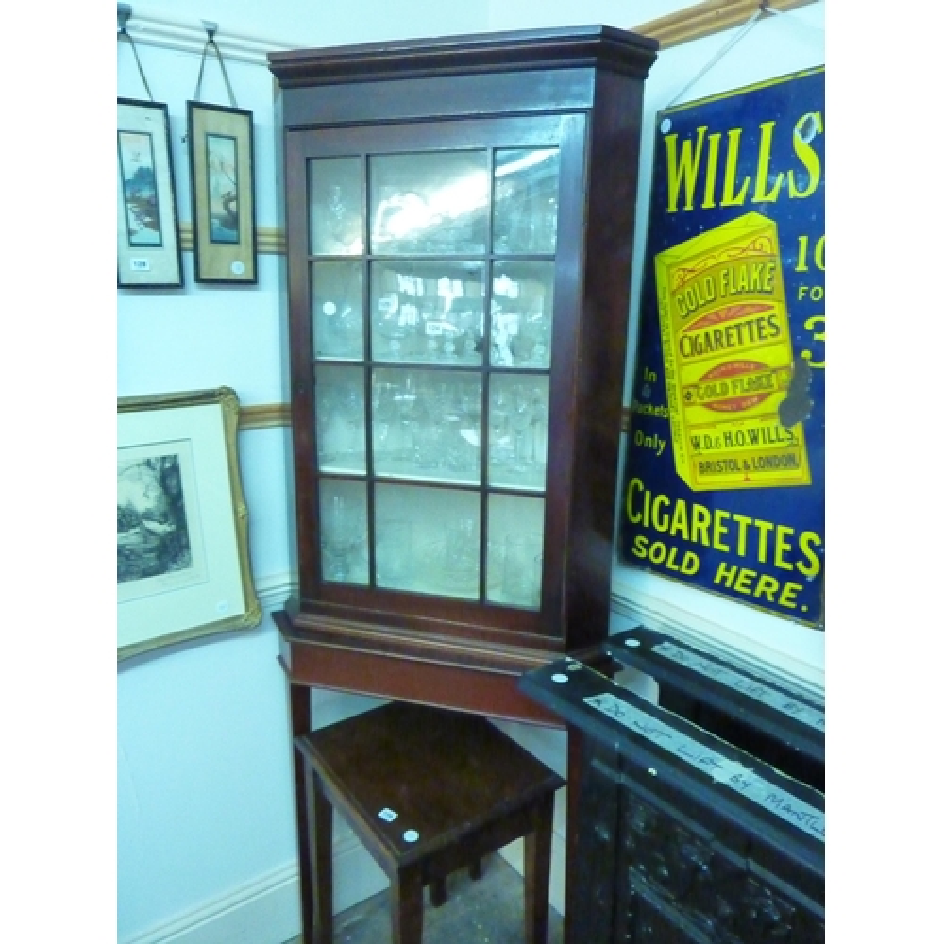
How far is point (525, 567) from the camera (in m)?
1.282
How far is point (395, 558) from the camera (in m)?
1.367
